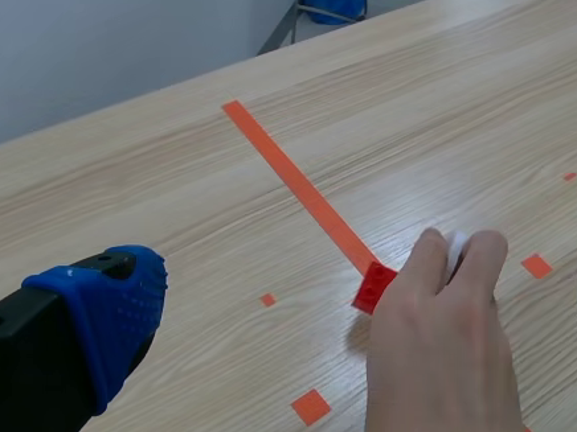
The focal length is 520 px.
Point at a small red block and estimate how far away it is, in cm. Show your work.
Pixel: (363, 301)
Opposite edges: (362, 309), (384, 267)
Size in the image = √((384 - 362)² + (309 - 267)²) = 47 px
Actual size ≈ 3.5 cm
Depth = focal length · actual size / size in the image = 520 · 3.5 / 47 = 38.7 cm
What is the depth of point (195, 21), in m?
1.30
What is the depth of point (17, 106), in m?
0.87
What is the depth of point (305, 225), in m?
0.44
